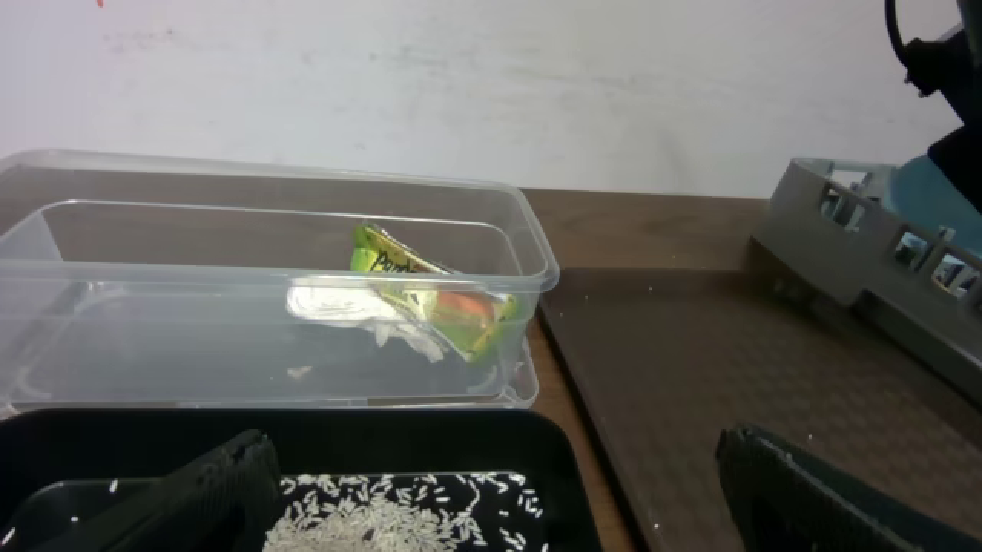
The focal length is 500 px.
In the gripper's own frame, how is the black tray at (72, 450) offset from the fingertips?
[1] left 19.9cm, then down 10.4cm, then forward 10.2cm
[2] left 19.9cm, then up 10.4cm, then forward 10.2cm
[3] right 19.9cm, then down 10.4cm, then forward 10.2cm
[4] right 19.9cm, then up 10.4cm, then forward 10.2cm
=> [1]
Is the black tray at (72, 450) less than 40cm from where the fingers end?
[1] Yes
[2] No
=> [1]
